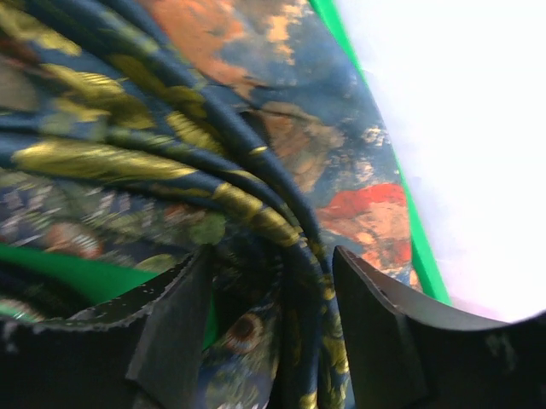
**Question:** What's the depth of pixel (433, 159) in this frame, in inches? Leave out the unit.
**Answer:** 7.7

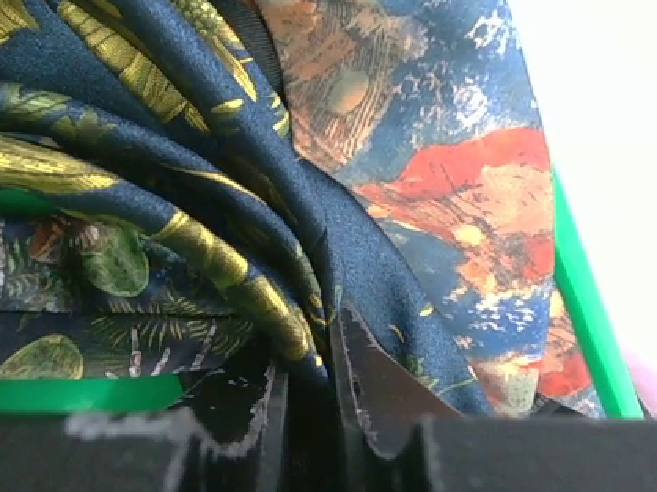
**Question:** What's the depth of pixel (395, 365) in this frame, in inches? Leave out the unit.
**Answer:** 3.9

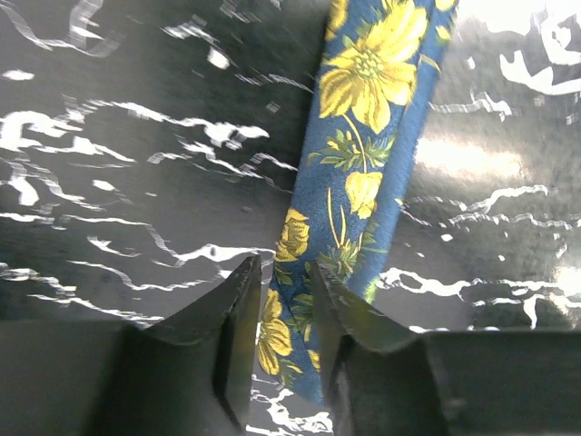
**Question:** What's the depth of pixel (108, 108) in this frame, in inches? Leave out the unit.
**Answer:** 6.4

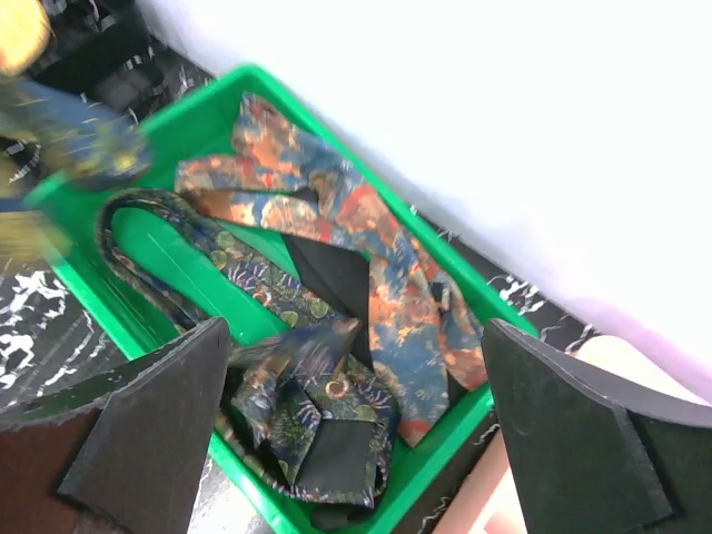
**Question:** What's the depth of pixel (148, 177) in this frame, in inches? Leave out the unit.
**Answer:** 16.0

